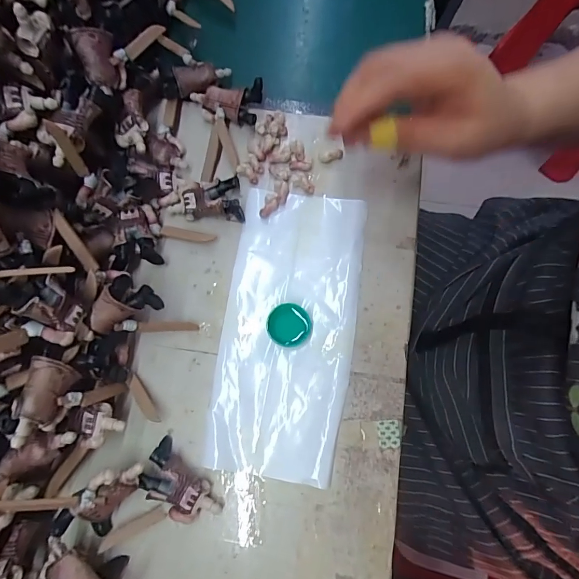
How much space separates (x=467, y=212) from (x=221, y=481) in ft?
1.495

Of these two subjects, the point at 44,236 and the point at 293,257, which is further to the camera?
the point at 293,257

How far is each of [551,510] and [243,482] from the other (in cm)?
25.5

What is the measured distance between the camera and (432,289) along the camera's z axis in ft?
1.468

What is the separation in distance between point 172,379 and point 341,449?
0.439 feet

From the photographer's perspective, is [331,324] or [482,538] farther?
[482,538]

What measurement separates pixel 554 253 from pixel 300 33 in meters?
0.301

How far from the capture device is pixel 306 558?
9.99 inches

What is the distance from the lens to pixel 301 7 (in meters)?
0.347

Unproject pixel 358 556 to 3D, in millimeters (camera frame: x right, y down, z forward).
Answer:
(46, 180, 253)

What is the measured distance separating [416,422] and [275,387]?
0.190 metres

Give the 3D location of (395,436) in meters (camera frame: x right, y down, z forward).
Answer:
(0.076, 0.104, 0.267)

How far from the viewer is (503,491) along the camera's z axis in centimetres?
34.9

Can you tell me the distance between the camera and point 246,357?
0.281m

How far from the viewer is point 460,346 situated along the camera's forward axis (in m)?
0.373

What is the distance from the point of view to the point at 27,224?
232mm

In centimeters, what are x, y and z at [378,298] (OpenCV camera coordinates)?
(6.8, 0.7, 28.8)

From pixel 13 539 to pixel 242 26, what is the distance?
435 millimetres

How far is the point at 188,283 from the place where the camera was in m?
0.296

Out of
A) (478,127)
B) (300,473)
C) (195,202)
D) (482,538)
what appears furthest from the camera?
(482,538)

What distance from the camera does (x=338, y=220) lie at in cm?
30.2

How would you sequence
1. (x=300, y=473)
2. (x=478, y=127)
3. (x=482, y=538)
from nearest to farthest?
1. (x=478, y=127)
2. (x=300, y=473)
3. (x=482, y=538)

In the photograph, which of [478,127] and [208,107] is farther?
[208,107]
